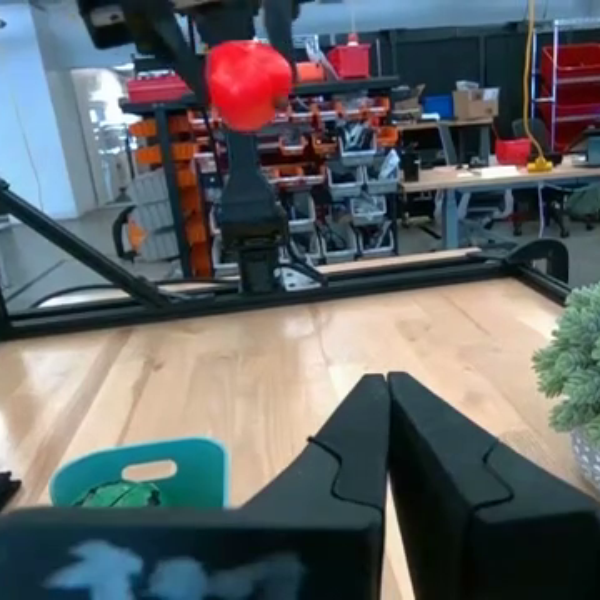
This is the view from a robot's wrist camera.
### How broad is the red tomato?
~53 millimeters

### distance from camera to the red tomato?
~340 millimeters

